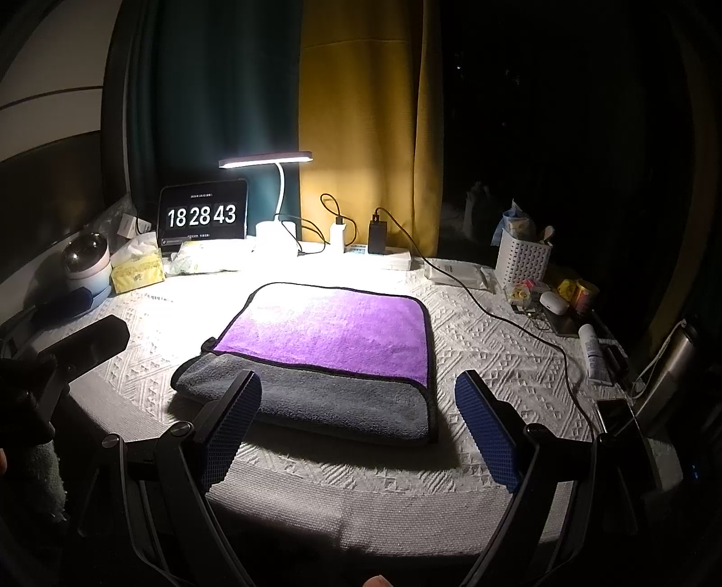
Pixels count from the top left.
Comparing point <561, 324> and point <349, 238>, the more distant object is point <349, 238>.
Between point <208, 336> and point <175, 244>, the distance is 36 cm.
The photo places point <296, 276> at a depth of 54 cm.
